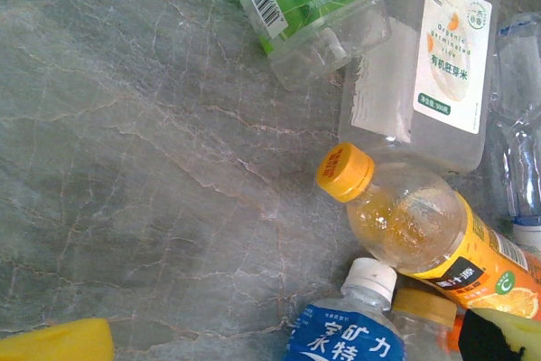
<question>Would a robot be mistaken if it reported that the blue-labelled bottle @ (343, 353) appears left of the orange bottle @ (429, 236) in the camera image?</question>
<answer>No.</answer>
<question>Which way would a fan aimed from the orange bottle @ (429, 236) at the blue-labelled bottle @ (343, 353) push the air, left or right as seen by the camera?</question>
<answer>Left.</answer>
